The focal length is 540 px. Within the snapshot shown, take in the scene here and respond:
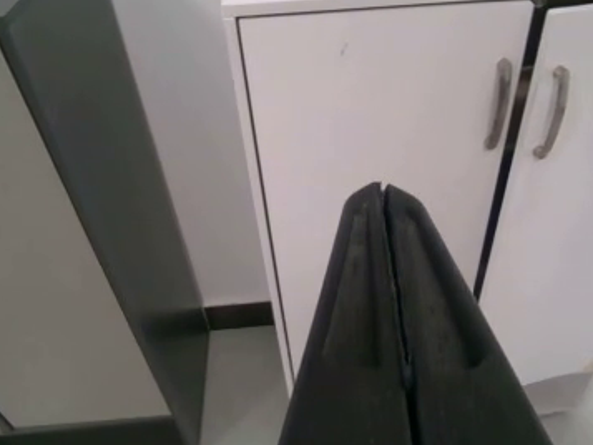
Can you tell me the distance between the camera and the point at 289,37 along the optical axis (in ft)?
1.524

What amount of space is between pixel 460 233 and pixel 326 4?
30.8cm

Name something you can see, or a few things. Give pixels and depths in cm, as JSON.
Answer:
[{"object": "cabinet", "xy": [475, 170], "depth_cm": 56.1}]

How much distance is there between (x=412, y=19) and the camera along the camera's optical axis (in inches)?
17.94

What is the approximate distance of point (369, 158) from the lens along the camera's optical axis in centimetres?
54.8

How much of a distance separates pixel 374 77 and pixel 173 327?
571mm

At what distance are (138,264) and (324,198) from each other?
310 millimetres

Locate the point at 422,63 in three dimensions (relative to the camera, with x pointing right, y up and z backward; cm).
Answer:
(11.4, 14.3, -48.1)

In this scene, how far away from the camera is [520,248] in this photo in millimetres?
648

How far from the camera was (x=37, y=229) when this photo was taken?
60.4 cm

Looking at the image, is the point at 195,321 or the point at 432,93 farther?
the point at 195,321

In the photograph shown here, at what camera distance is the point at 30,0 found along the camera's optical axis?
0.508 meters

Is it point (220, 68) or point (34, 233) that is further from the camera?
point (220, 68)

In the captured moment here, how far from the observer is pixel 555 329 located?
0.768m

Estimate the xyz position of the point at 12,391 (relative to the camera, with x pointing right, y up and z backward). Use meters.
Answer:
(-0.403, -0.241, -0.800)

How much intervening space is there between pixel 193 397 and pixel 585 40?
2.664 feet

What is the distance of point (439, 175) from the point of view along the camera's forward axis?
0.563 metres

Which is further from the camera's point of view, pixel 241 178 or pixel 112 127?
pixel 241 178
